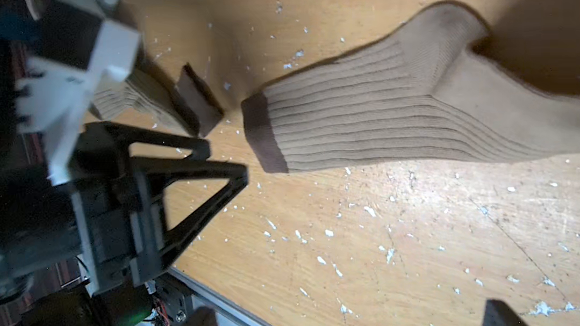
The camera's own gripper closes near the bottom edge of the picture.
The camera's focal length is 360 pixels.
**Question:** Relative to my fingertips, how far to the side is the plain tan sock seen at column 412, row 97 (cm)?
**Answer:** right 4.3

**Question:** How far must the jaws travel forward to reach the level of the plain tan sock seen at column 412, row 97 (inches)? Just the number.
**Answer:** 5.6

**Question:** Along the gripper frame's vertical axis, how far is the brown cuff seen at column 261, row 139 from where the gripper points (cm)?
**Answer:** down 6.5

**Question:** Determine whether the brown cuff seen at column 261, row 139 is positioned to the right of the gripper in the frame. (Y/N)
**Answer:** N.

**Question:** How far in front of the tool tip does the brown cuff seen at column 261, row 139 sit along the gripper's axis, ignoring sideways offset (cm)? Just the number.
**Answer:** 20.5

